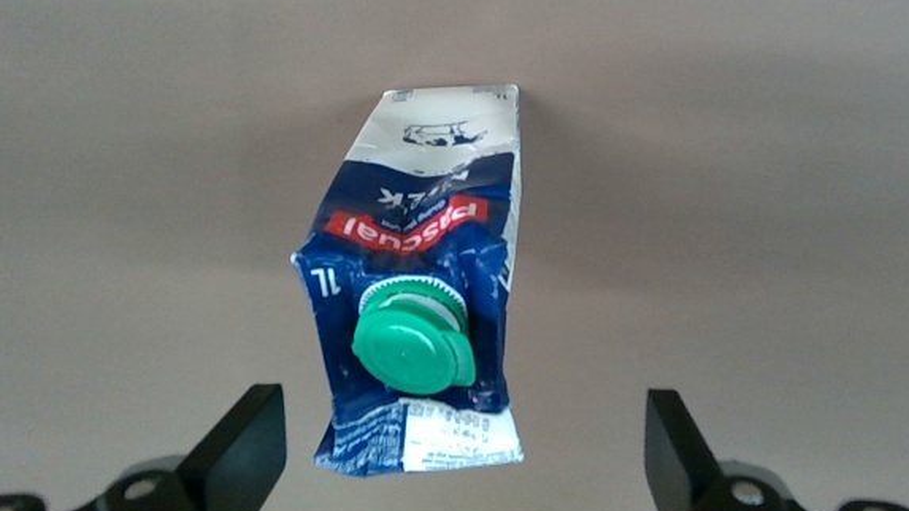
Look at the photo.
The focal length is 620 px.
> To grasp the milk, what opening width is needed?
5.8cm
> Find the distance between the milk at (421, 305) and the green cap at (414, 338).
0.9cm
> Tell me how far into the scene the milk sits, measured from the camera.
16.2cm
